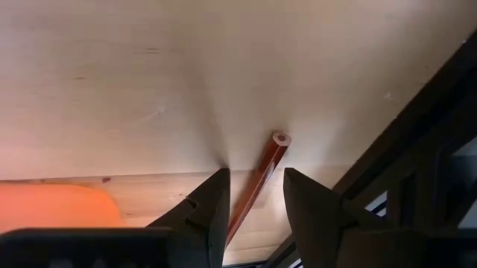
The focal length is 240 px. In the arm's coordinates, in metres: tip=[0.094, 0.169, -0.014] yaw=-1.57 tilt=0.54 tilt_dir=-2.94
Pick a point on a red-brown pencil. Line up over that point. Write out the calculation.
Red-brown pencil: at (262, 175)
Going straight down, the gripper lands at: (258, 168)
Gap right in the picture ≈ 0.002 m
Gap up in the picture ≈ -0.005 m
Picture right, in the arm's axes = (cos(yaw), sin(yaw)) = (cos(-1.57), sin(-1.57)) = (0.001, -1.000)
Picture up, in the arm's axes = (-sin(yaw), cos(yaw)) = (1.000, 0.001)
Move = gap right · picture right + gap up · picture up = 0.002 · (0.001, -1.000) + (-0.005) · (1.000, 0.001) = (-0.005, -0.002) m
New position = tip + move = (0.094, 0.169) + (-0.005, -0.002) = (0.089, 0.167) m
Length of the move = √((-0.005)² + (-0.002)²) = 0.005 m
Lined up before moving (within 0.02 m)? 0.005 < 0.02, so yes
